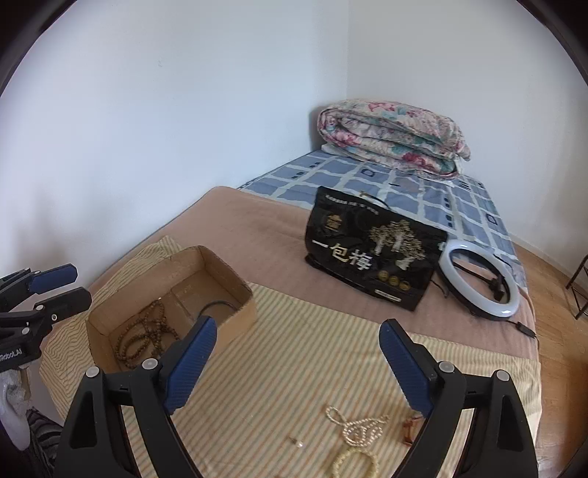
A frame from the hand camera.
* **direct distance the open cardboard box at 238,294–the black snack bag at 370,253 (inches):** 8.8
* **foreground pick, pixel 476,160 vs the open cardboard box at 238,294:** open cardboard box at 238,294
* **the tiny stud at 298,443 to pixel 345,313 straight line (inches):** 8.3
* **depth reading for the tiny stud at 298,443 (inches):** 7.9
